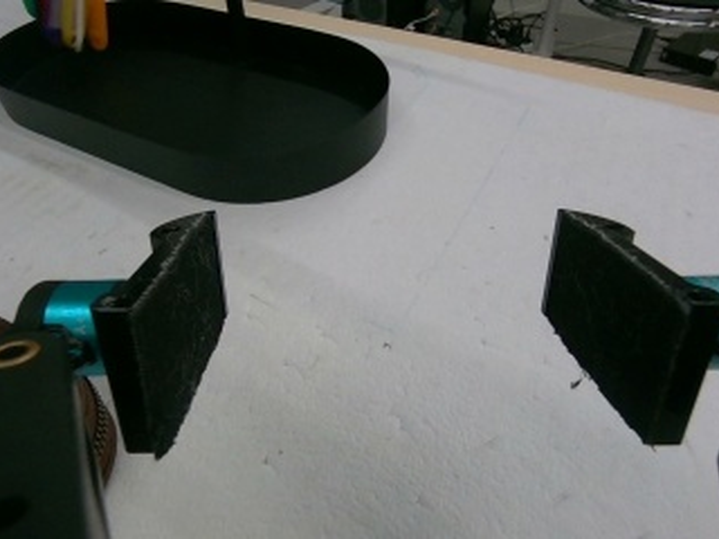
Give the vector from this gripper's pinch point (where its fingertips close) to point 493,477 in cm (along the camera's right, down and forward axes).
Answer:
(3.7, 5.8, 4.5)

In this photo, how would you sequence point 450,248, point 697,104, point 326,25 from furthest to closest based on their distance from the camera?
point 326,25
point 697,104
point 450,248

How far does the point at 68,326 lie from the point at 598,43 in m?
2.159

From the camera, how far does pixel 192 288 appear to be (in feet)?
0.309

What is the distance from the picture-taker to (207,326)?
101 mm

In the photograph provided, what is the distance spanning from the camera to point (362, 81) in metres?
0.327

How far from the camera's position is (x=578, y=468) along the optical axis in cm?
15.9

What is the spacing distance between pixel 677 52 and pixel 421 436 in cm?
200.2

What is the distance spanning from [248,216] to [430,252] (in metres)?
0.094

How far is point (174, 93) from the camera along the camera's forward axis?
1.112 feet

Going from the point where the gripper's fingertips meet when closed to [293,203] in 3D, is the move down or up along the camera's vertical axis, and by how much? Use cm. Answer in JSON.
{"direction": "up", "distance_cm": 4.3}

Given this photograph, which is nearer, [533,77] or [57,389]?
[57,389]

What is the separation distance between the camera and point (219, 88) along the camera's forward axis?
0.342 metres

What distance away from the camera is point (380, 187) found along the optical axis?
264 millimetres

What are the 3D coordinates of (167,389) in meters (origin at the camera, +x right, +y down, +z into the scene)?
(-0.033, 0.021, 0.082)

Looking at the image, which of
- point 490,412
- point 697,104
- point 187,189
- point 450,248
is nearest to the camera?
point 490,412

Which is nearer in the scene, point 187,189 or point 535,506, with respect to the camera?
point 535,506

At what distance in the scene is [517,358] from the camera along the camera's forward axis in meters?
0.187

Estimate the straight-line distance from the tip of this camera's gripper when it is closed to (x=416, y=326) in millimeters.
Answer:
89

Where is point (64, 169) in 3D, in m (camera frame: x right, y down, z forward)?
(-0.174, -0.059, 0.280)

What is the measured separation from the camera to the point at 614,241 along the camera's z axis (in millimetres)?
93

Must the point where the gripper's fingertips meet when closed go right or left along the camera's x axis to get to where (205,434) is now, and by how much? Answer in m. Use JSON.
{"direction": "left", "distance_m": 0.059}

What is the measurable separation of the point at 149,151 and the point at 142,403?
21.3cm

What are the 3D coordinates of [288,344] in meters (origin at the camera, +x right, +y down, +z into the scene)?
(-0.028, 0.030, 0.194)

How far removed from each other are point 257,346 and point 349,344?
3.7 cm

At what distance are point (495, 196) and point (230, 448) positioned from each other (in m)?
0.177

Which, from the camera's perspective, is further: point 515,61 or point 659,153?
point 515,61
